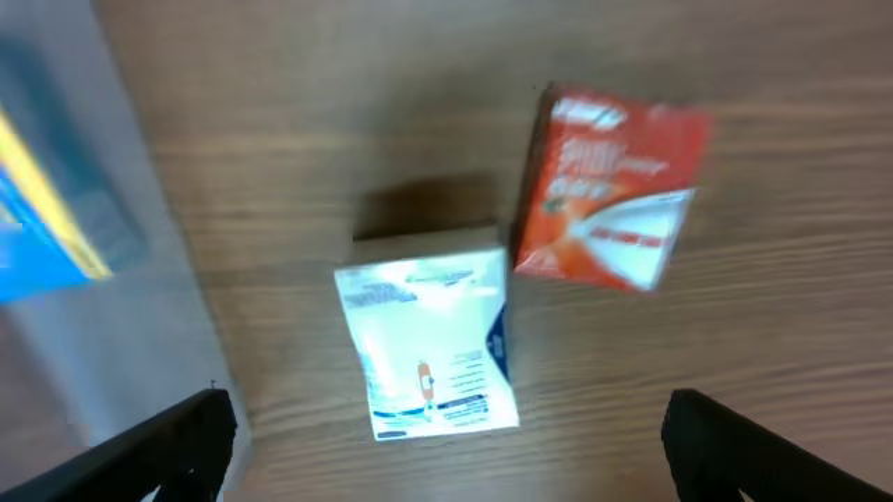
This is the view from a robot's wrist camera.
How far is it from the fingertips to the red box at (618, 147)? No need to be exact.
approx 0.15 m
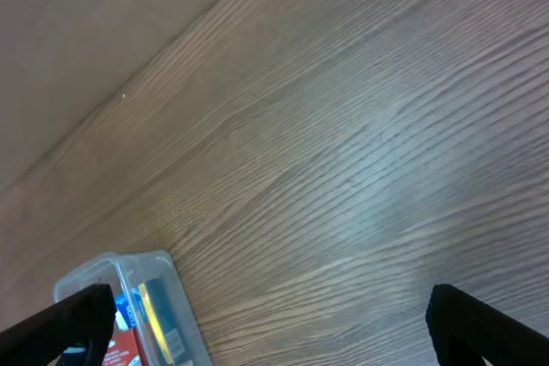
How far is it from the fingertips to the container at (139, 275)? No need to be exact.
approx 0.36 m
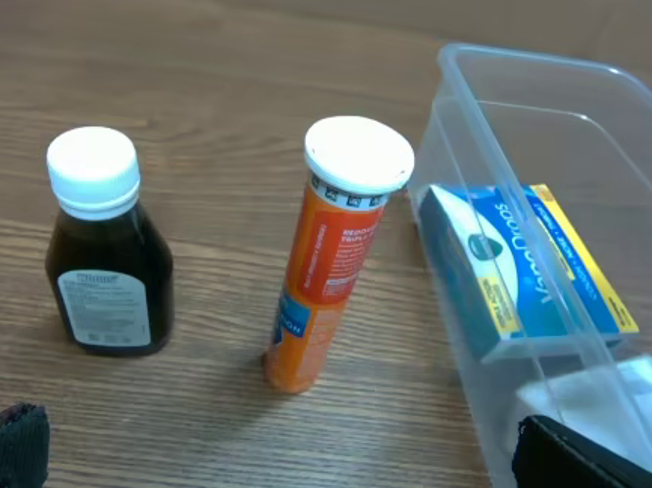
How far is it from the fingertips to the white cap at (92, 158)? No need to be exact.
approx 0.12 m
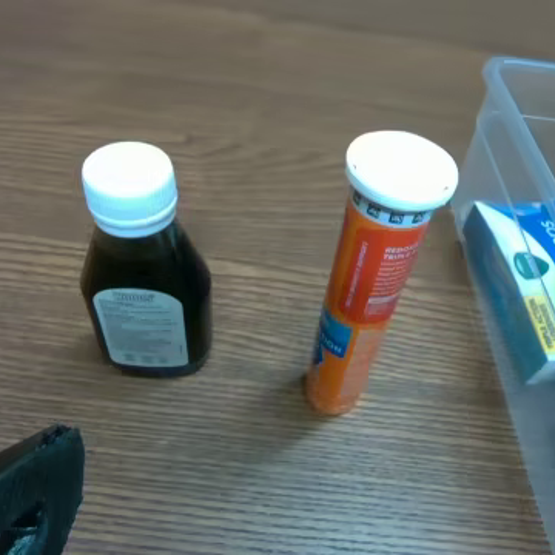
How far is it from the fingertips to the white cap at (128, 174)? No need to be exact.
approx 0.12 m
